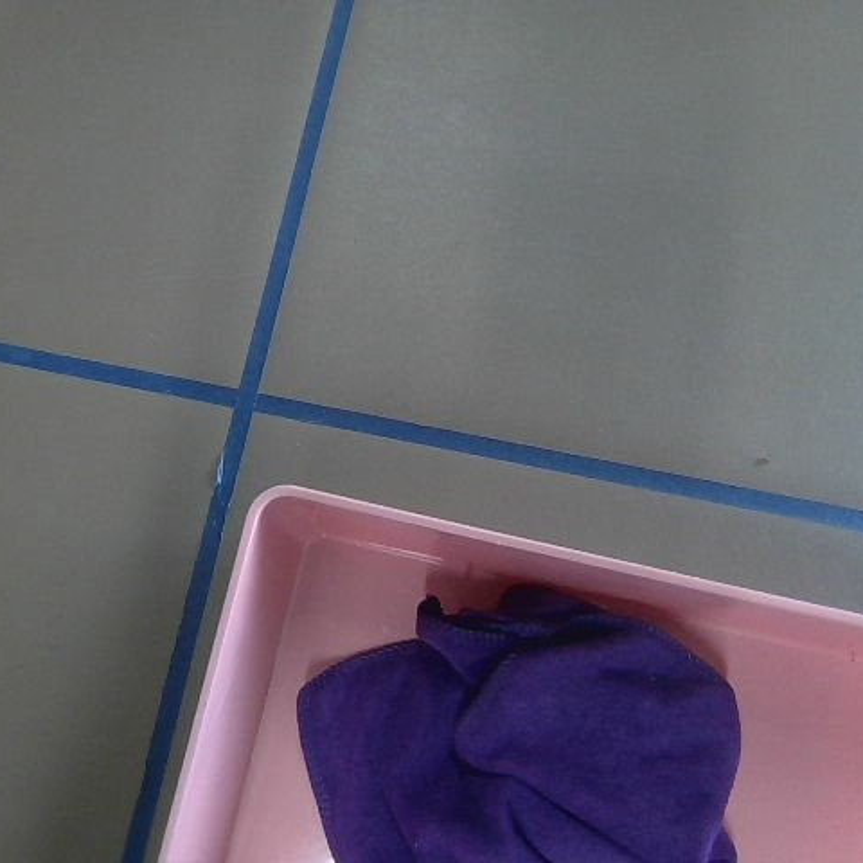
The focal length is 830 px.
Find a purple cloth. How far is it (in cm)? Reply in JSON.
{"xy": [545, 729], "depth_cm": 36.2}
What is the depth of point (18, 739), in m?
0.397
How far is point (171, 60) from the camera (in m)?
0.466
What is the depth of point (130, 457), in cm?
42.2
